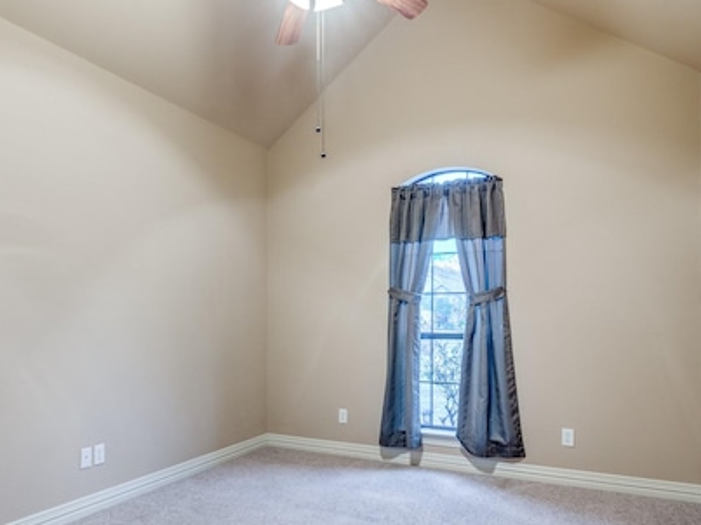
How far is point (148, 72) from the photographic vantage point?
130 inches

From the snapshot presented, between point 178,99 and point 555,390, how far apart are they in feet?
10.7

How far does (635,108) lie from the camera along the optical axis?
11.5ft

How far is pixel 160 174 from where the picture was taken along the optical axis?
3.47m

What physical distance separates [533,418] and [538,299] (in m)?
0.81

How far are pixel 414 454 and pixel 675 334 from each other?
1913 mm

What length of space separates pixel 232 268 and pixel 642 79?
10.1 ft

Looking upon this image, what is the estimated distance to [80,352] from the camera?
2.83 metres

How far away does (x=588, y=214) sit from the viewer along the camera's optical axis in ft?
11.7

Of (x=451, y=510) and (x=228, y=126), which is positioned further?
(x=228, y=126)

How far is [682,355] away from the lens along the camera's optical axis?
129 inches

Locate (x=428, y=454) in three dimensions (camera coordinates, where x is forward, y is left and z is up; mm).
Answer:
(3850, -584, -1460)

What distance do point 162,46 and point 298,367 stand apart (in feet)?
8.43

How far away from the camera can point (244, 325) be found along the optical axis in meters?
4.20

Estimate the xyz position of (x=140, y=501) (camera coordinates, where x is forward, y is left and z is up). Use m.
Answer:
(2.98, 1.28, -1.46)

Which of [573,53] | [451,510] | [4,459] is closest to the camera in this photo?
[4,459]

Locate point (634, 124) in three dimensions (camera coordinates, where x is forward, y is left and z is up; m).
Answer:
(3.50, -1.79, 0.86)

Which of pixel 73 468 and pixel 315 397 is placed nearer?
pixel 73 468

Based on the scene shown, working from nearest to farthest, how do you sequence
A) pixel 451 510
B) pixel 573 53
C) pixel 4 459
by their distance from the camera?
1. pixel 4 459
2. pixel 451 510
3. pixel 573 53

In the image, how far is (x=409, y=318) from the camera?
3.94 meters

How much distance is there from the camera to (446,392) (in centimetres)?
399

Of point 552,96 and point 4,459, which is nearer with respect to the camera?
point 4,459

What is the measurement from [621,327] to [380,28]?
282 cm
